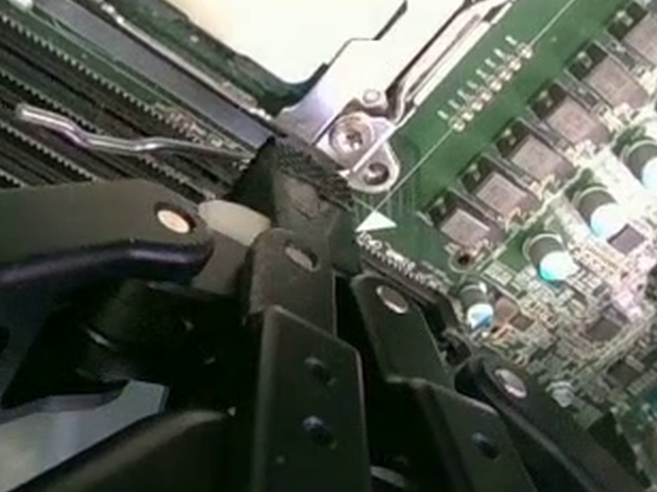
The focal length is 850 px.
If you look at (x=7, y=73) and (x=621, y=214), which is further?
(x=621, y=214)

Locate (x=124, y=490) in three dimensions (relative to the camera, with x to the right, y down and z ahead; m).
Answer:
(-0.018, 0.022, 0.075)

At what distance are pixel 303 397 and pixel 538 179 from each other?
11.0 cm

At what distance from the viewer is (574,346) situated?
0.221m

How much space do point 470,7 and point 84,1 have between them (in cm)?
7.2

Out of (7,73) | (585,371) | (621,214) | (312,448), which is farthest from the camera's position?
(585,371)

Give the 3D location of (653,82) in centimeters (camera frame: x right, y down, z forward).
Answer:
(6.7, -3.4, 18.2)

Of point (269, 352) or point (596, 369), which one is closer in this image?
point (269, 352)

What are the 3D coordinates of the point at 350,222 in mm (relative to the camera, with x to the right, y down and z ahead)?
(4, -4, 152)

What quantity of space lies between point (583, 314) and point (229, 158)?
0.098 metres

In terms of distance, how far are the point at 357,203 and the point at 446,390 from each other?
8.6cm

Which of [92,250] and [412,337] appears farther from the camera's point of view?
[412,337]

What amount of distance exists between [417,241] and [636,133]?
52mm

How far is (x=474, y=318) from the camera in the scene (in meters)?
0.200

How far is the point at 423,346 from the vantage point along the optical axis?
4.91 inches

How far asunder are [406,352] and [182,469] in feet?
0.154

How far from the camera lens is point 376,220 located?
0.192 meters

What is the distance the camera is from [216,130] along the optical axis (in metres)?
0.174

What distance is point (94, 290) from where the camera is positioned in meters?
0.104

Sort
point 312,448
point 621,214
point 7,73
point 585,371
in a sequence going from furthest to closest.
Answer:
1. point 585,371
2. point 621,214
3. point 7,73
4. point 312,448

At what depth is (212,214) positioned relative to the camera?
0.133m

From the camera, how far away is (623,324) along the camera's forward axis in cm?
21.9

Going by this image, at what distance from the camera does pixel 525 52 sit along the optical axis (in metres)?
0.174
